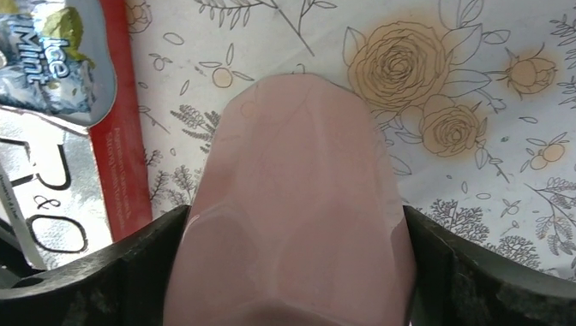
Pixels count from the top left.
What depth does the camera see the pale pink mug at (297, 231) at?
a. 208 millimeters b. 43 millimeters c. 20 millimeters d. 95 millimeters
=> d. 95 millimeters
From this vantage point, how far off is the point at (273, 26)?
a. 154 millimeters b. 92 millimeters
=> a. 154 millimeters
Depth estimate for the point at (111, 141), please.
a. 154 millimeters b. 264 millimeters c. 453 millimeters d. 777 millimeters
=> a. 154 millimeters
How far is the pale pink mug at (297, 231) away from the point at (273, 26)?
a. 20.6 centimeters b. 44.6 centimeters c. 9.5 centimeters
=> c. 9.5 centimeters
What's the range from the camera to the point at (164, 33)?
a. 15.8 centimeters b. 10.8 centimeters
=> a. 15.8 centimeters
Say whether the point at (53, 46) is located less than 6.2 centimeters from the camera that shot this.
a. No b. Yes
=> a. No
